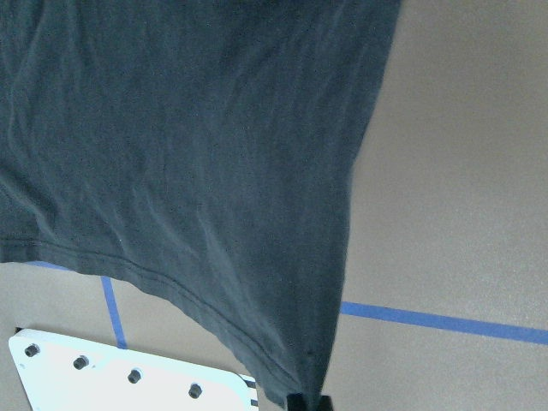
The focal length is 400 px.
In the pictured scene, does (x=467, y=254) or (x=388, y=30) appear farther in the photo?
(x=467, y=254)

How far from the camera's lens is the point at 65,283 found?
35.3 centimetres

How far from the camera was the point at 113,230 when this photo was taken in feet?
0.990

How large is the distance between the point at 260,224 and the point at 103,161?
129 mm

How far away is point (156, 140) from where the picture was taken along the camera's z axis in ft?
0.875

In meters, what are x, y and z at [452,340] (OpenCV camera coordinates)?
(0.112, 0.086, 0.251)

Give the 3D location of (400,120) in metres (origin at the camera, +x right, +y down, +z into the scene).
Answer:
(0.068, -0.045, 0.214)

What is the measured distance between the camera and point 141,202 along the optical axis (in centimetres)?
28.3

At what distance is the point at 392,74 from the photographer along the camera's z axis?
0.679ft

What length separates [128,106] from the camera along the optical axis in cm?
26.4

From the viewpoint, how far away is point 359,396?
0.291 metres

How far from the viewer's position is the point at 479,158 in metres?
0.208

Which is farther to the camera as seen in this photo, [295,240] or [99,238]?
[99,238]

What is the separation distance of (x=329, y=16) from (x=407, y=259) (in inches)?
5.72

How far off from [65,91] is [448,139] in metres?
0.251

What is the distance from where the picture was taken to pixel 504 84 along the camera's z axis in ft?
0.634

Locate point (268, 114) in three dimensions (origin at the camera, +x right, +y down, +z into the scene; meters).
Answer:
(-0.004, -0.052, 0.230)

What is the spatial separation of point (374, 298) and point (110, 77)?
0.742ft

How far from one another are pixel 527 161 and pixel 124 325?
0.325 m

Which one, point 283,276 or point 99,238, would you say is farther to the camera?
point 99,238

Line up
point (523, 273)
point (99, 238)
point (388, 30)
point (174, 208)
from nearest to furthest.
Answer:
point (388, 30)
point (523, 273)
point (174, 208)
point (99, 238)

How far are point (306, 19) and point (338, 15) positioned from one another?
0.057 feet

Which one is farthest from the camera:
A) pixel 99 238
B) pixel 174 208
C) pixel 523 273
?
pixel 99 238
